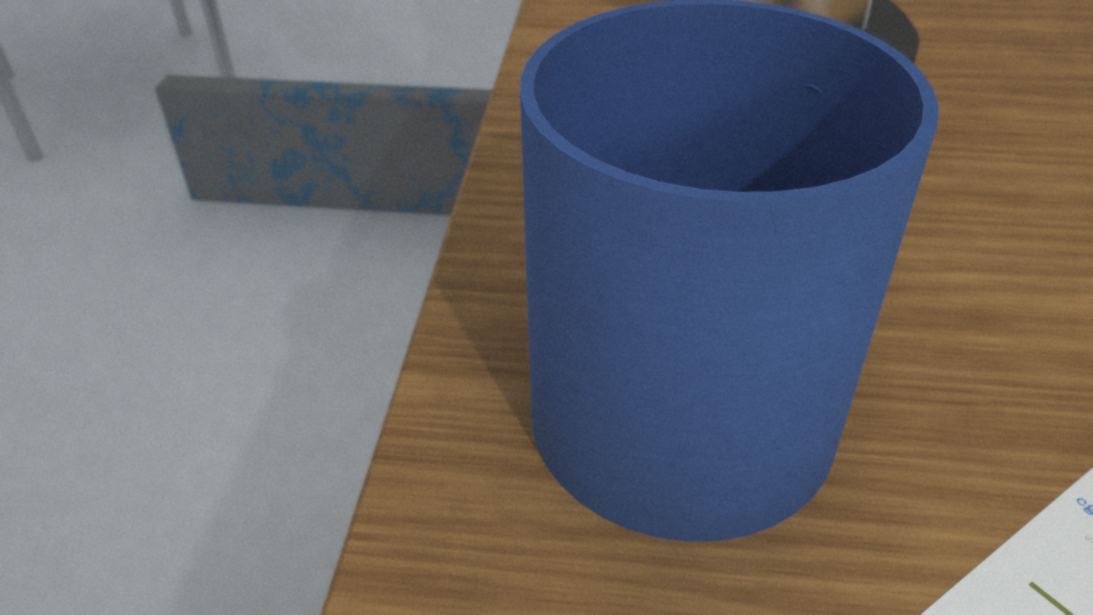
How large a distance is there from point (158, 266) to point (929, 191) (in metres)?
1.353

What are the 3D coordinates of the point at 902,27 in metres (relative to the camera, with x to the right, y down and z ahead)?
(0.146, -0.115, 0.374)

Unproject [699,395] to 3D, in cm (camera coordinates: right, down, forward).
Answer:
(3.3, 1.9, 19.7)

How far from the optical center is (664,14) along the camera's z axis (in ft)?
0.744

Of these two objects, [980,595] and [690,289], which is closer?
[690,289]

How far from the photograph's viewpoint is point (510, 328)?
0.294 m

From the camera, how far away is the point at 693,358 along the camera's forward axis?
19.0cm

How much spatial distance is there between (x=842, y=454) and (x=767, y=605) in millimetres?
54

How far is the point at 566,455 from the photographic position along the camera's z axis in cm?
23.6

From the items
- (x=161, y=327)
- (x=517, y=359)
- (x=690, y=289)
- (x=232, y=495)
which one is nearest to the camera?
(x=690, y=289)

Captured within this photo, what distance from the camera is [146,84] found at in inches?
75.50

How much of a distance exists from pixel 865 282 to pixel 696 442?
0.052 m

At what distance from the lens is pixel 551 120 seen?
0.221m

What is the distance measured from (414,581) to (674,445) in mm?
73

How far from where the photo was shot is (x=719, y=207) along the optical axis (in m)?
0.165

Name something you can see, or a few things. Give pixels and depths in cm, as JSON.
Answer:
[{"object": "mug", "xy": [703, 289], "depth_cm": 17.8}]

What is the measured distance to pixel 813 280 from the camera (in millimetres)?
178

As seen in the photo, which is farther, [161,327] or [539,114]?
[161,327]
